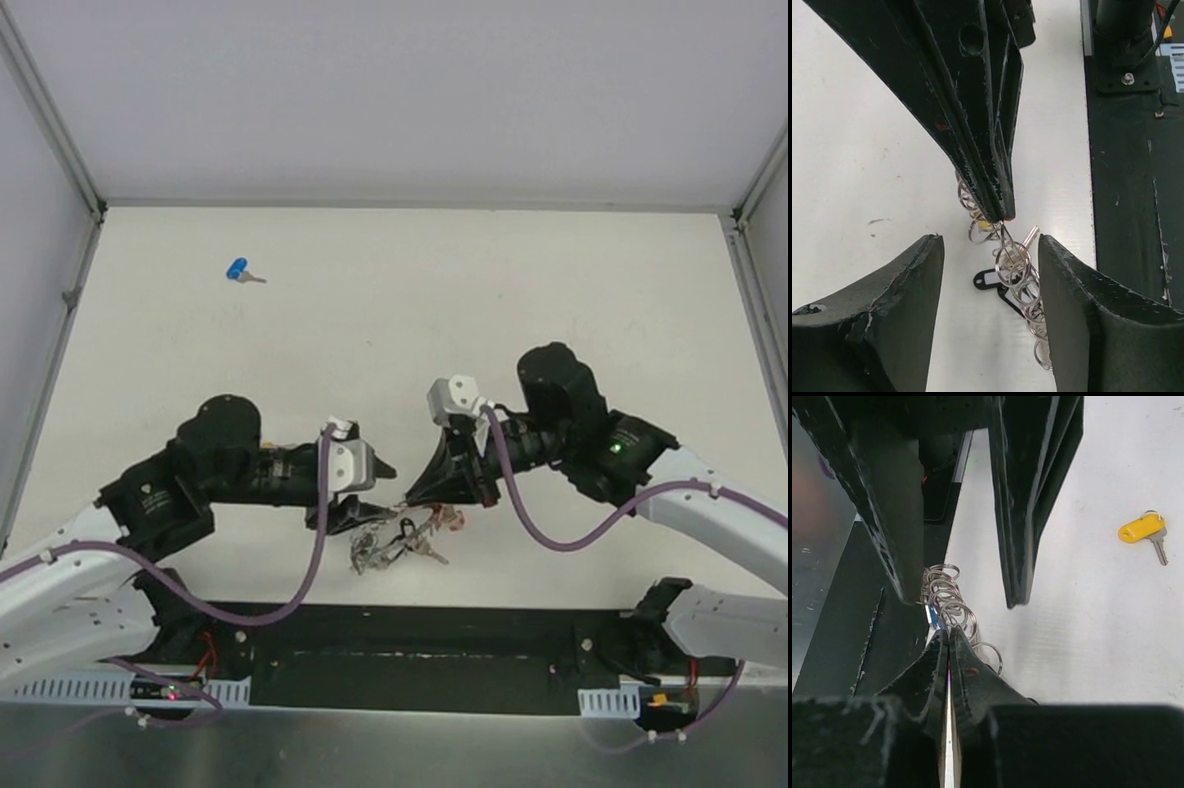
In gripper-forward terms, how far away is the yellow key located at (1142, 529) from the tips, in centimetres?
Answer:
20.4
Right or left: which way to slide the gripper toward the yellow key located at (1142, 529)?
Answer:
right
